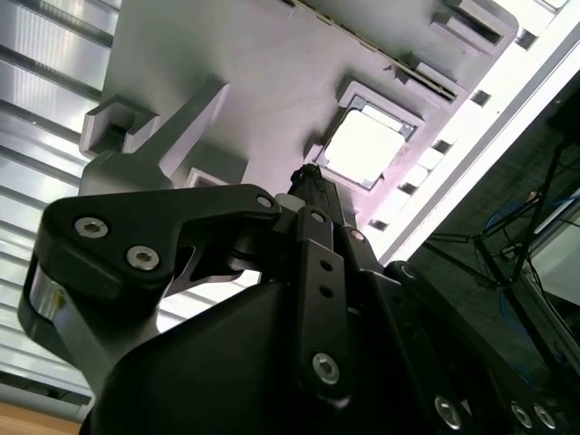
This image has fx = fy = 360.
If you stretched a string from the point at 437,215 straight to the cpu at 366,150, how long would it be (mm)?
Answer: 96mm
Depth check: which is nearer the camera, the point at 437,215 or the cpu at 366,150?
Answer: the cpu at 366,150
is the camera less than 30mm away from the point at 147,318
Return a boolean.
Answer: false
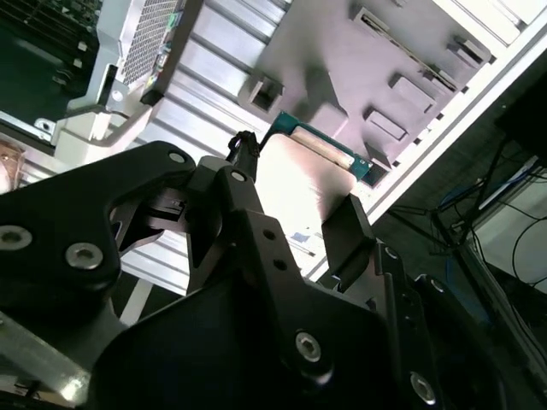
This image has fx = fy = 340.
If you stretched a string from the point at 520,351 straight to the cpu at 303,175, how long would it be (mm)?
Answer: 1188mm
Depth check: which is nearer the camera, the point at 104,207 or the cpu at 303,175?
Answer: the point at 104,207
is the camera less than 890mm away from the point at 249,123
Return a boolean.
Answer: true
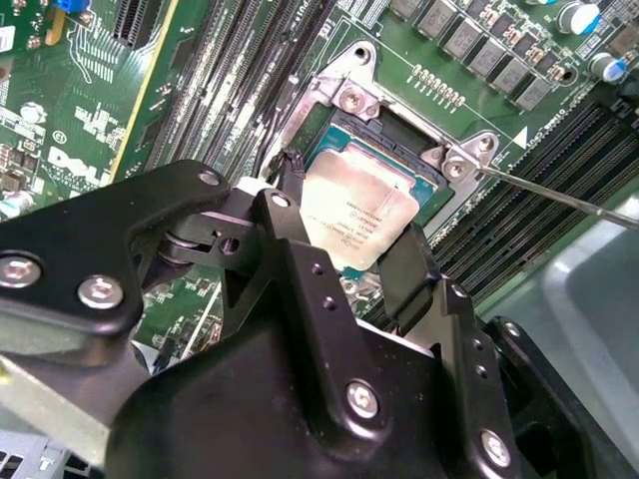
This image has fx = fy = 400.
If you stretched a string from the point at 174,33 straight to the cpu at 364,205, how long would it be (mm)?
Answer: 83mm
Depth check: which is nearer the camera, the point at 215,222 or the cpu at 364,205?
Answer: the point at 215,222
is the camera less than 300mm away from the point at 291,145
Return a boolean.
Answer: true
